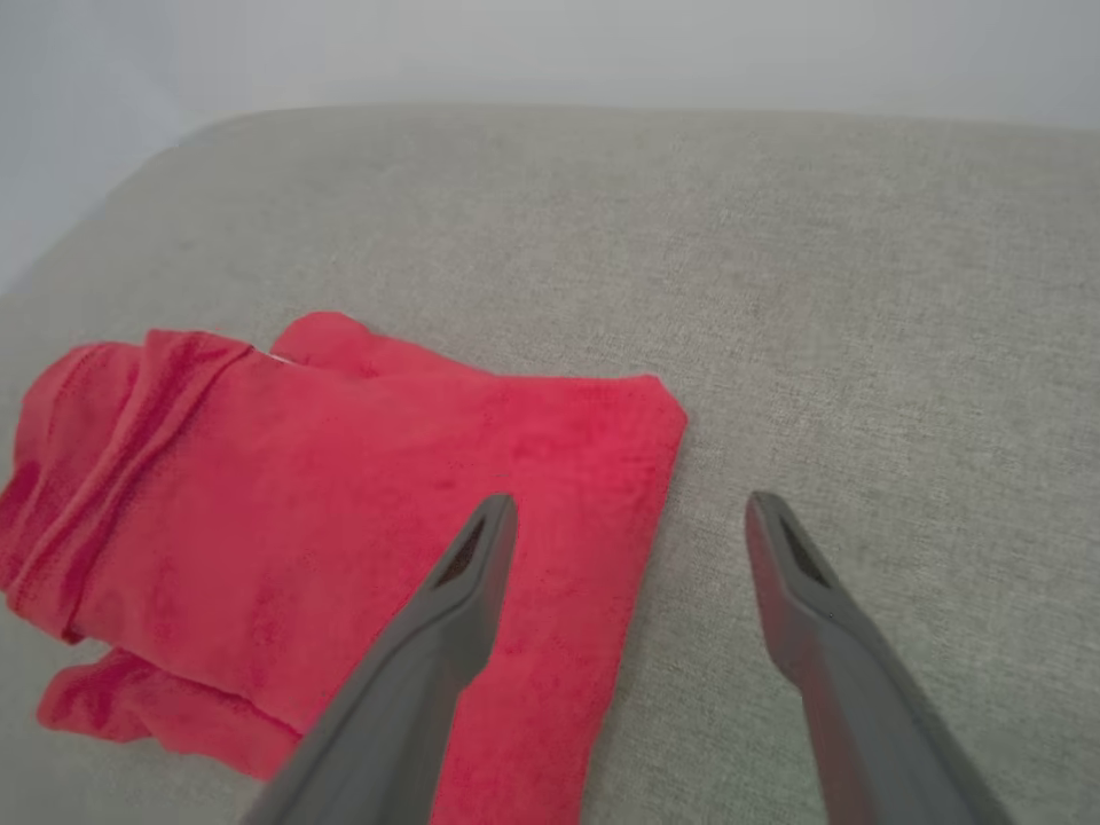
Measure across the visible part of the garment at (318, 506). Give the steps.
True size ≈ 17.0 cm
Opposite edges: (251, 775), (364, 326)
Size in the image = √((364 − 251)² + (775 − 326)²) = 463 px
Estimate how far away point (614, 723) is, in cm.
16.5
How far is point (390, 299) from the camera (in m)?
0.288
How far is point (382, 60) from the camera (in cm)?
61.3
